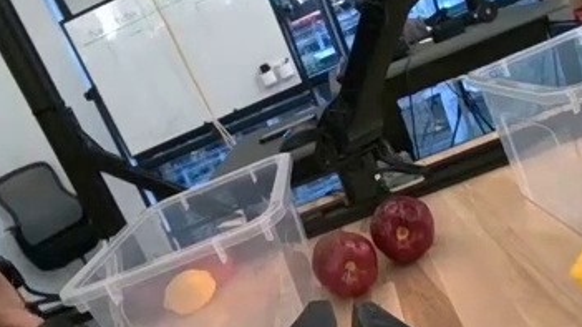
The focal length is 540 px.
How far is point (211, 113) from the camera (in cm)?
337.1
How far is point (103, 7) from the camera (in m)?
3.218
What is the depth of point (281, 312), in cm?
42.6
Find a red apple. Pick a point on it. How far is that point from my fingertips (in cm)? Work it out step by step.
Where the fingertips would meet: pixel (353, 323), depth ≈ 10.9 cm
Red apple: pixel (402, 221), depth ≈ 55.8 cm
Forward = object depth − fingertip depth = 55.8 − 10.9 = 44.9 cm
Right of the fingertips ≈ 9.4 cm
Down from the fingertips ≈ -2.9 cm
Straight-line distance = √(forward² + right² + down²) = √(44.9² + 9.4² + (-2.9)²) = 46.0 cm
